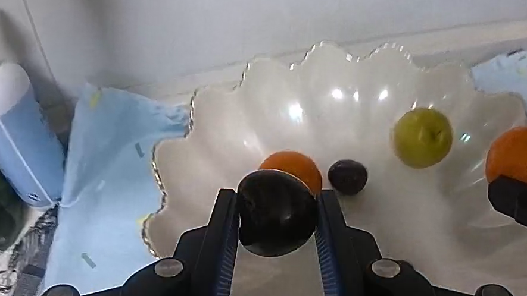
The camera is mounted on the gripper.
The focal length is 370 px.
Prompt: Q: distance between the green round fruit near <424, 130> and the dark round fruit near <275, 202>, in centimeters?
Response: About 19.1 centimeters, straight-line.

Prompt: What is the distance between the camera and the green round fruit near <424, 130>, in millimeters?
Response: Approximately 262 millimeters.

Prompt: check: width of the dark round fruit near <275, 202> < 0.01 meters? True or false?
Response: false

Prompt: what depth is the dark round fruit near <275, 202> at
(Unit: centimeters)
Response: 10.8 centimeters from the camera.

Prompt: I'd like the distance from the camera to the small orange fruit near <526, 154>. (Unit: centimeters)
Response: I'd say 14.8 centimeters.

